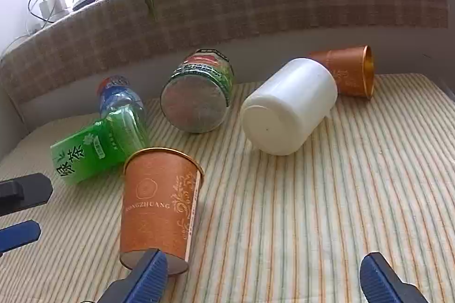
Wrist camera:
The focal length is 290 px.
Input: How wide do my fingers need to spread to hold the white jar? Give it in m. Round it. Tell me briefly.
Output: The white jar is approximately 0.07 m in width.
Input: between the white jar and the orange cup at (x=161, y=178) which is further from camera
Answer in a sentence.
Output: Comparing how far the white jar and the orange cup at (x=161, y=178) are from the camera, the farther is the white jar.
